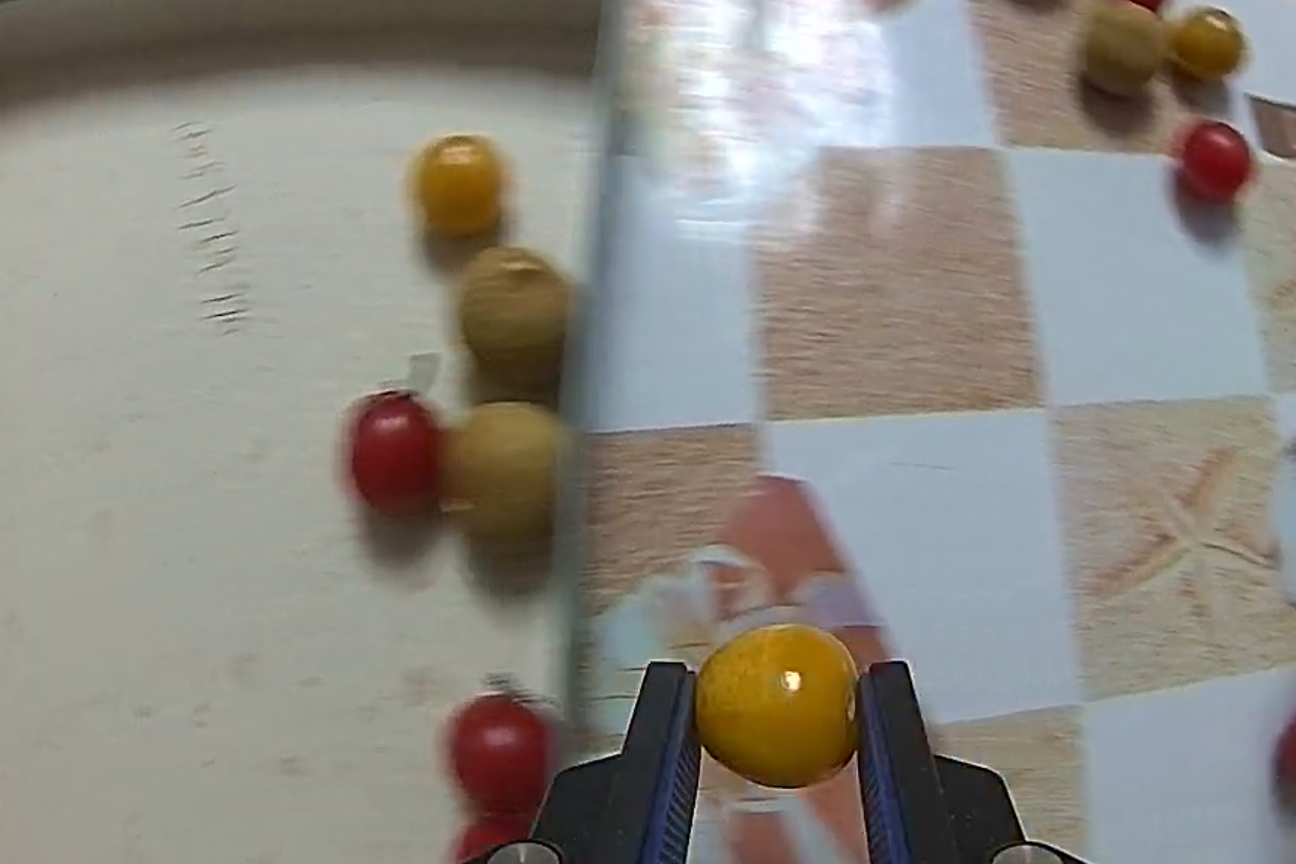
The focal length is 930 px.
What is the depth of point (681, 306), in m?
0.20
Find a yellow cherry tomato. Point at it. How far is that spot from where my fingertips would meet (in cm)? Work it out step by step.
Where the fingertips would meet: pixel (778, 695), depth ≈ 13.1 cm
Yellow cherry tomato: pixel (775, 708), depth ≈ 11.0 cm
Ahead = object depth − fingertip depth = 11.0 − 13.1 = -2.1 cm
Right of the fingertips ≈ 0.0 cm
Down from the fingertips ≈ -0.4 cm
Straight-line distance = √(ahead² + right² + down²) = √((-2.1)² + 0.0² + (-0.4)²) = 2.1 cm
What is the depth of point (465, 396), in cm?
18.7
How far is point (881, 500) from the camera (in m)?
0.20
